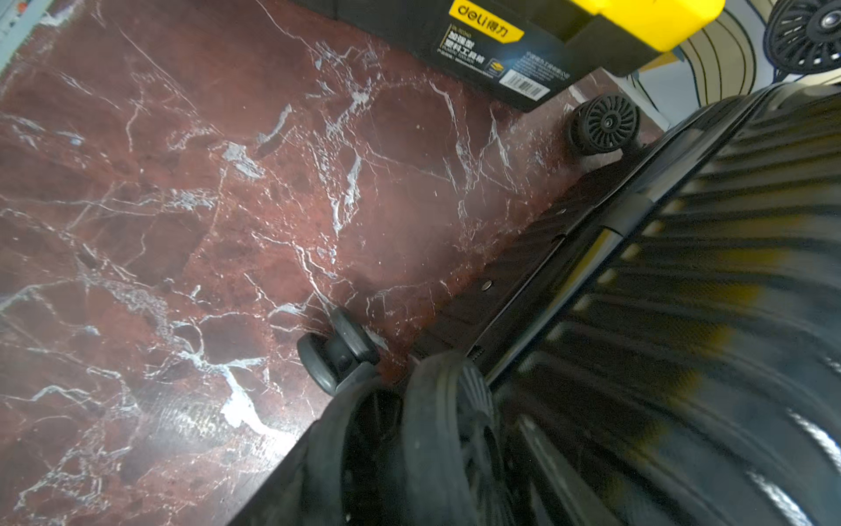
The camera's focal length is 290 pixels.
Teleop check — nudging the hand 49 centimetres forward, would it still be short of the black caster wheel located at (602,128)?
No

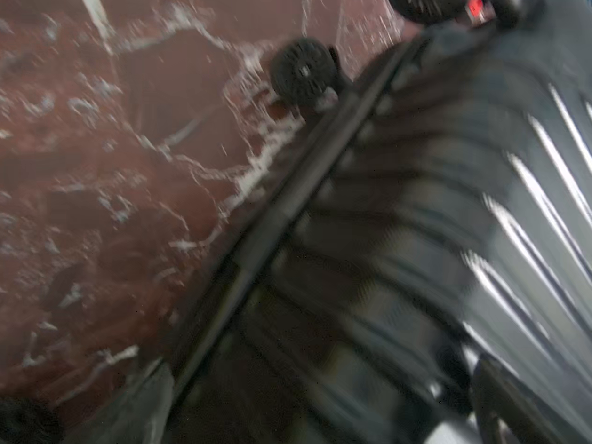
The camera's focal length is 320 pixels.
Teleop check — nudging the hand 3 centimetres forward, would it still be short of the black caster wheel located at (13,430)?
Yes

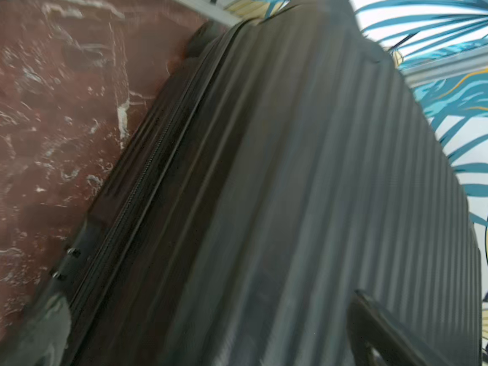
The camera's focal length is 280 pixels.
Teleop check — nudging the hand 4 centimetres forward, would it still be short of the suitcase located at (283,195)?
No

